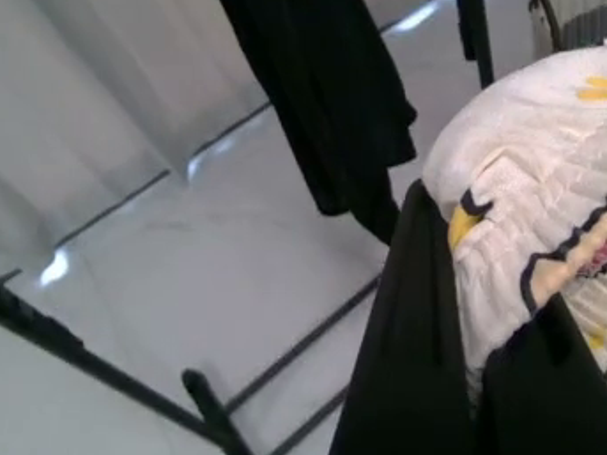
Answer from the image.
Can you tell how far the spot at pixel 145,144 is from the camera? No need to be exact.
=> The depth is 5 ft.
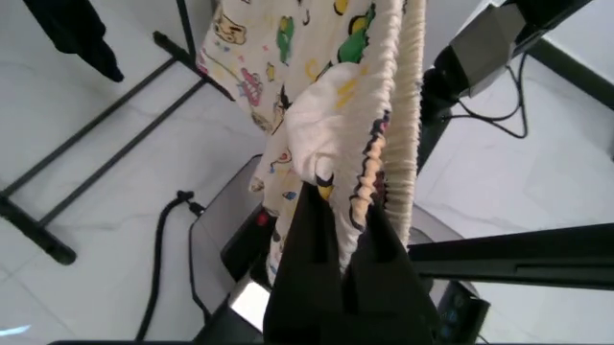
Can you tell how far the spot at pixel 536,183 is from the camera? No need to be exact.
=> The depth is 4 ft.
